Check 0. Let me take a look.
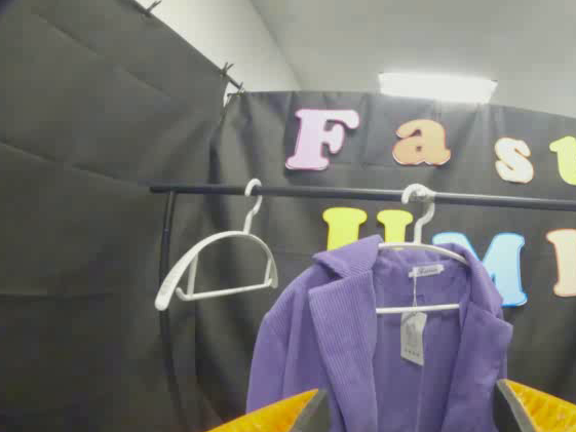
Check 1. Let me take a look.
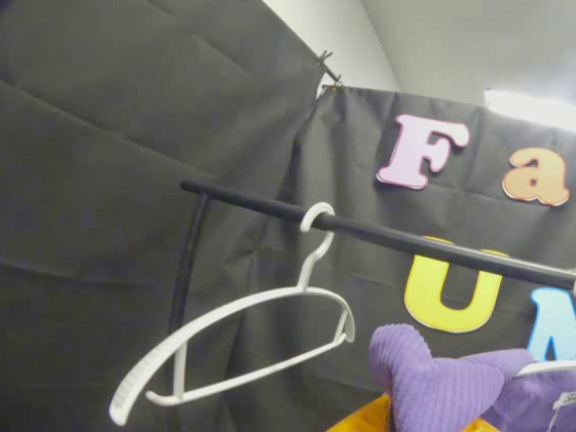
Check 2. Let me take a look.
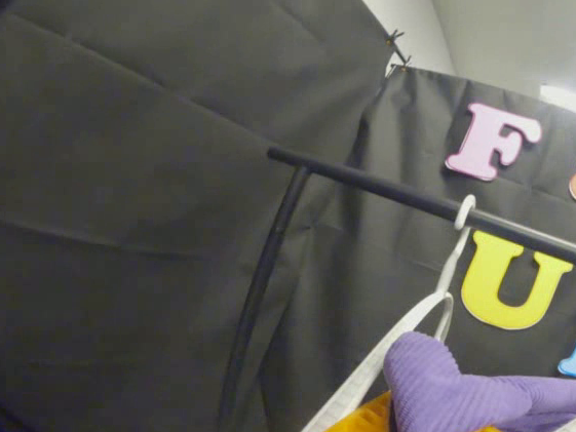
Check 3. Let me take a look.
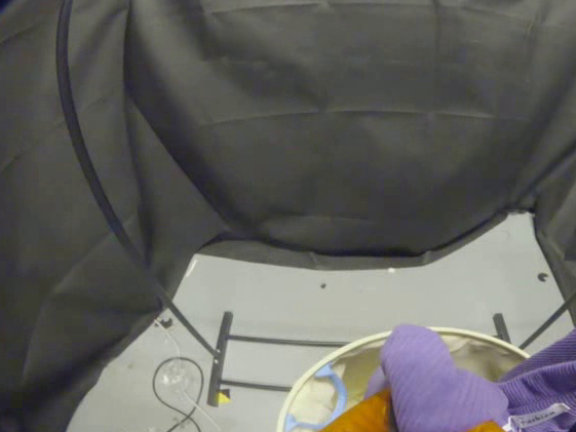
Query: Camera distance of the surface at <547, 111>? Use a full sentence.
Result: The camera is separated from the surface at <547, 111> by 0.77 m.
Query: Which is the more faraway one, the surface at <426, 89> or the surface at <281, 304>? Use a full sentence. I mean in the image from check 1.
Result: Between the surface at <426, 89> and the surface at <281, 304>, the greater distance from the camera belongs to the surface at <426, 89>.
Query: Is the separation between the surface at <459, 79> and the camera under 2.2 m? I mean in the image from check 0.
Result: No.
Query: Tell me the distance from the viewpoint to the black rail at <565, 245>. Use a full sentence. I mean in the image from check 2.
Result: The distance between the lens and the black rail at <565, 245> is 0.21 m.
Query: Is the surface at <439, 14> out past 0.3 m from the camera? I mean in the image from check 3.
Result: Yes.
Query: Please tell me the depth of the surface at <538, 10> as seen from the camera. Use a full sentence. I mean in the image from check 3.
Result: Looking through the camera, the surface at <538, 10> is about 0.58 m away.
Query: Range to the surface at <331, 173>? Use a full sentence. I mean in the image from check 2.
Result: From the lens, the surface at <331, 173> is about 0.39 m away.
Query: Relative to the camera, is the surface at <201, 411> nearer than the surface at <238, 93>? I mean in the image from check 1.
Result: Yes.
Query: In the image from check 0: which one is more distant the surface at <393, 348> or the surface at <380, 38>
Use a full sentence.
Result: Between the surface at <393, 348> and the surface at <380, 38>, the greater distance from the camera belongs to the surface at <380, 38>.
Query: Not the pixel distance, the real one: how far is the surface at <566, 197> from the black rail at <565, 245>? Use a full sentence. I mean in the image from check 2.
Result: The Euclidean distance from the surface at <566, 197> to the black rail at <565, 245> measures 0.91 m.
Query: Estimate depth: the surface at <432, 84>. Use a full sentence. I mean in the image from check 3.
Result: The surface at <432, 84> has a depth from the camera of 0.80 m.
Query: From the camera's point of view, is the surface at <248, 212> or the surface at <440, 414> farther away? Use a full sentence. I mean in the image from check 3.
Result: Between the surface at <440, 414> and the surface at <248, 212>, the one lying at greater depth is the surface at <248, 212>.
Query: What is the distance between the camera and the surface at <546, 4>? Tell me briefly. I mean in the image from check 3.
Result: The surface at <546, 4> is at a depth of 0.56 m.
